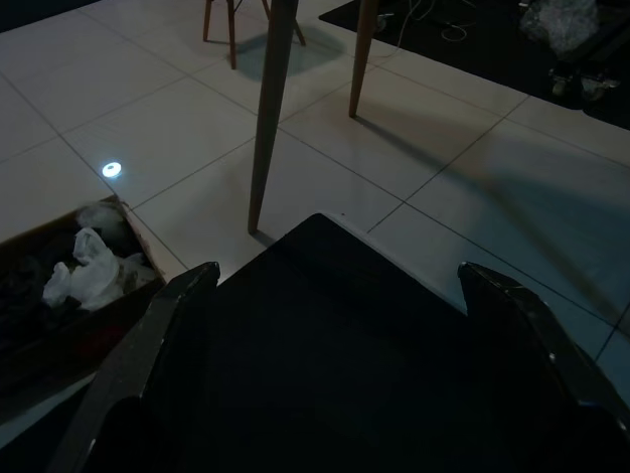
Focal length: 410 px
Where along the depth axis is the spot at (340,227), counting from the camera? Answer in a sentence.
Its depth is about 33.6 inches.
Estimate how far from the lens the spot at (352,133) is. Tell me briefly.
Estimated at 41.9 inches.
How much distance separates the camera from the spot at (318,148)? Tell me briefly.
About 40.5 inches.
So how far away from us is the spot at (344,255) in this picture? Answer in a sentence.
That's 31.7 inches.
